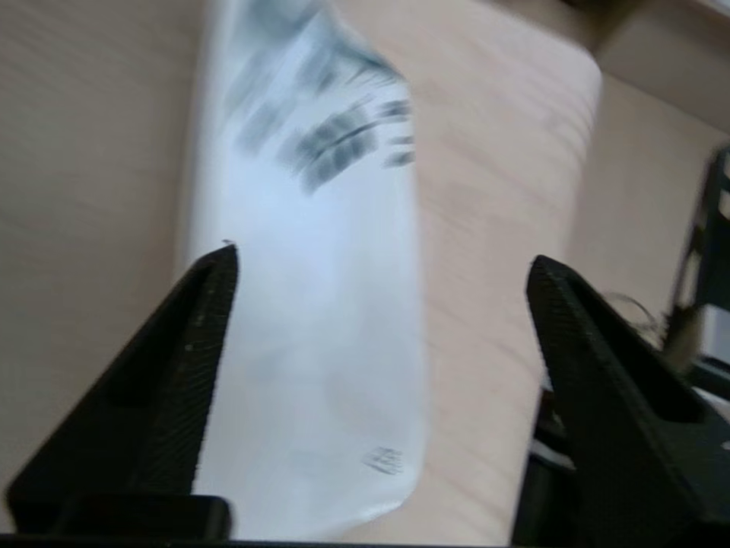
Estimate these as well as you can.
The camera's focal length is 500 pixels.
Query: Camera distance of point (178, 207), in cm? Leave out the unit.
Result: 22.7
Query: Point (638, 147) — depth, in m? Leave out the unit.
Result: 1.349
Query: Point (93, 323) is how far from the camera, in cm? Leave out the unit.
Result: 20.0
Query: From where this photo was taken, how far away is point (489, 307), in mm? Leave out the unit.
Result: 251
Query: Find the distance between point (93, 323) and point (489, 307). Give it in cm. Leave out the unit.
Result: 18.4
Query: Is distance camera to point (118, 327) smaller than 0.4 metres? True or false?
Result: true
